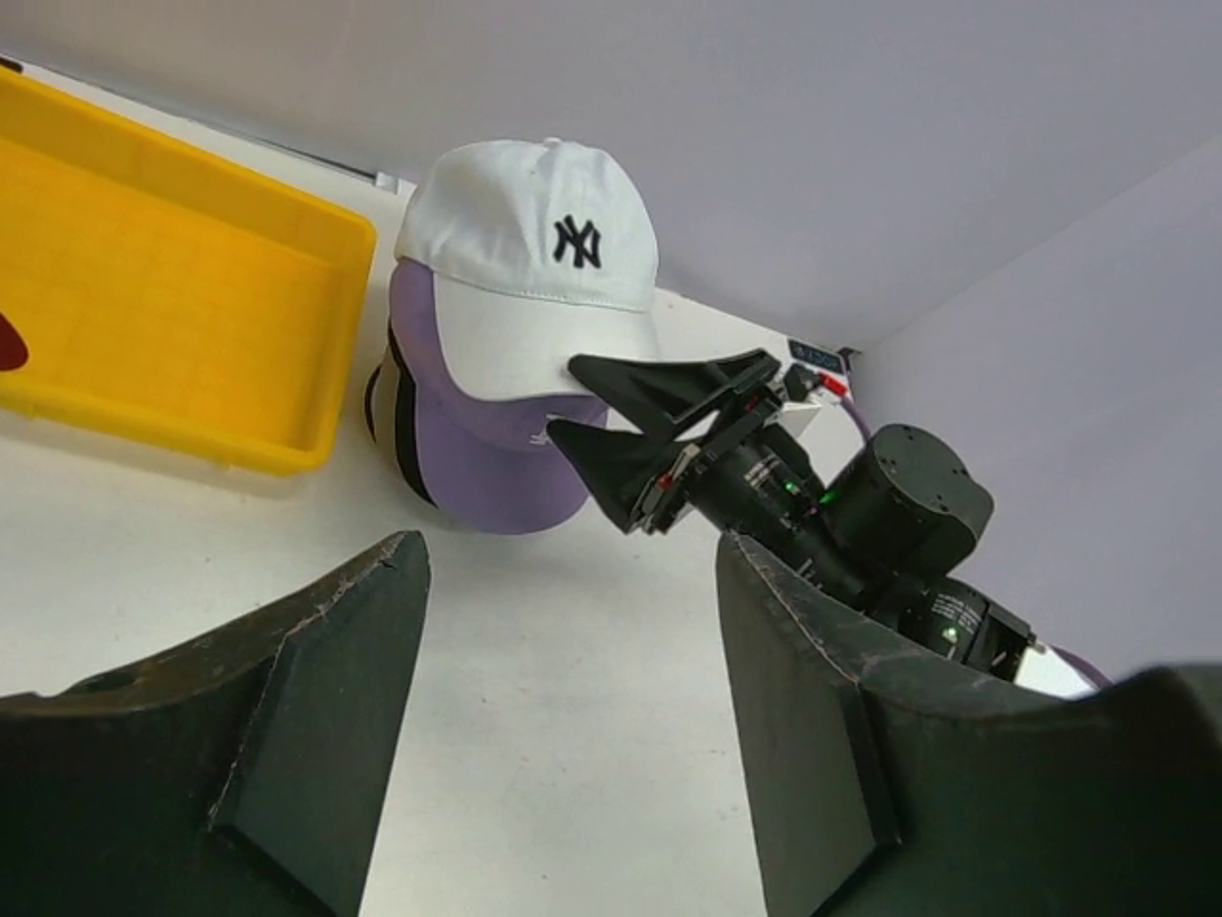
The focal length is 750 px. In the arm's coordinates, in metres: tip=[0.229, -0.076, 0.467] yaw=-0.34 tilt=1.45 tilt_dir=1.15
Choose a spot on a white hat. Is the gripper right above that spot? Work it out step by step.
White hat: pixel (537, 239)
Where the gripper would land: (198, 793)
Offset right in the image ~ 0.081 m
Offset up in the image ~ 0.304 m
Image right, in the arm's axes = (cos(yaw), sin(yaw)) = (cos(-0.34), sin(-0.34)) = (0.943, -0.333)
Image up, in the arm's axes = (-sin(yaw), cos(yaw)) = (0.333, 0.943)
Move = offset right * image right + offset up * image up = 0.081 * (0.943, -0.333) + 0.304 * (0.333, 0.943) = (0.178, 0.260) m
Goal = tip + move = (0.229, -0.076) + (0.178, 0.260) = (0.407, 0.184) m
Distance to move = sqrt(0.178**2 + 0.260**2) = 0.315 m
Lined up (within 0.02 m)? 0.315 >= 0.02, so no
